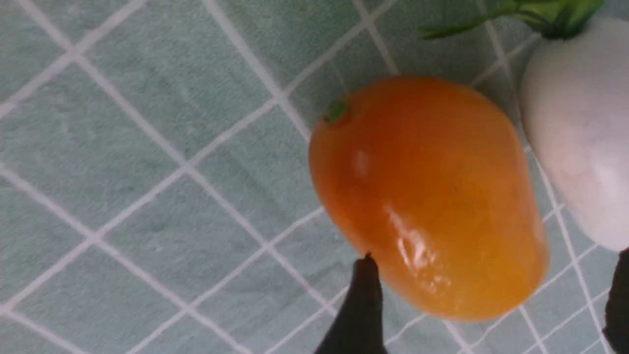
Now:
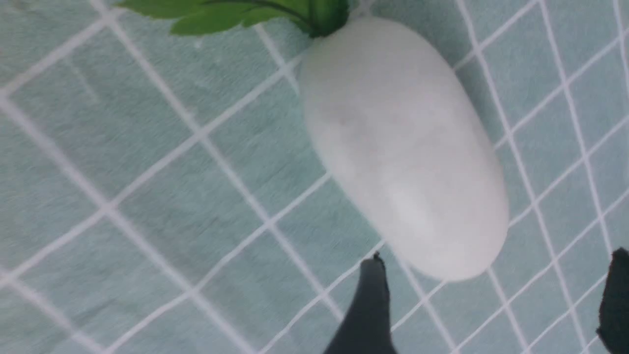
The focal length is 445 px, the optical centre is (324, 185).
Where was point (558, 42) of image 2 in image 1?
out of view
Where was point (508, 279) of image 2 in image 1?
out of view
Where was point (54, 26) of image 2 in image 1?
[323, 20]
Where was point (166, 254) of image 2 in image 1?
hidden
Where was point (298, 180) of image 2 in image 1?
hidden
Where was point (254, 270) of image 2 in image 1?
hidden
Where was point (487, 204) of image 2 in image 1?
out of view
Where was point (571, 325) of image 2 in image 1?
out of view
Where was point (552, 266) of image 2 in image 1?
out of view
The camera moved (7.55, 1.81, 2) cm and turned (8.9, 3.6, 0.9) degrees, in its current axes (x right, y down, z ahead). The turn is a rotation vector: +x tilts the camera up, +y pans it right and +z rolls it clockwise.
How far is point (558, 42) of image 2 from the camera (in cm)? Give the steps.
Same point in image 1: out of view, so can't triangulate
Depth by eye ≈ 23.1 cm
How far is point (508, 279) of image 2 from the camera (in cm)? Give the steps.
Same point in image 1: out of view, so can't triangulate
Depth by eye ≈ 26.9 cm
